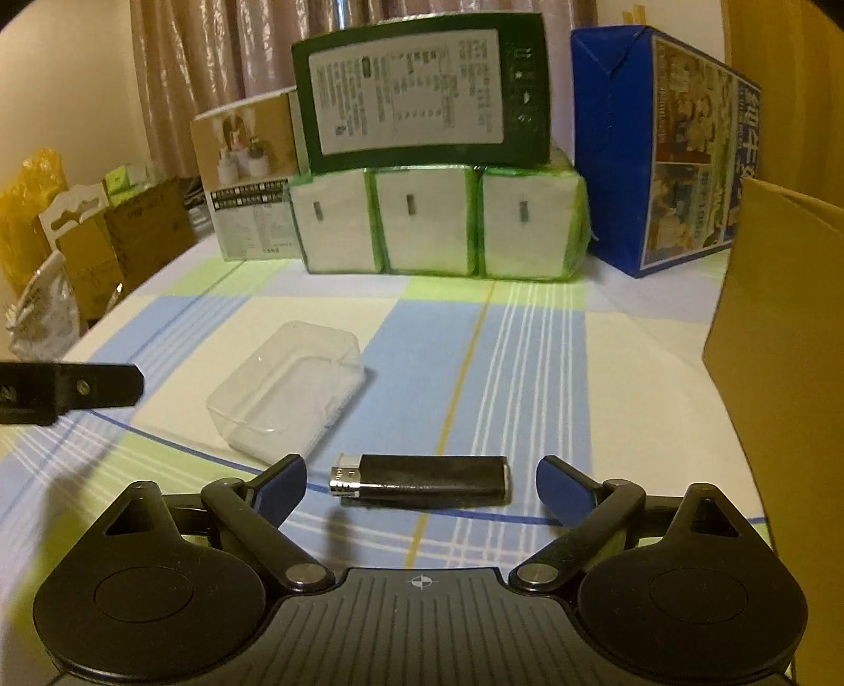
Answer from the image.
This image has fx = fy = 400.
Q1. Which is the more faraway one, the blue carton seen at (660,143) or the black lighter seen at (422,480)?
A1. The blue carton.

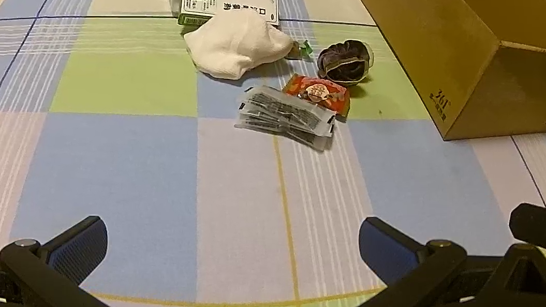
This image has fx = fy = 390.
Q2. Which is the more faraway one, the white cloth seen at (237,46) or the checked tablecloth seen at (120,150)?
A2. The white cloth.

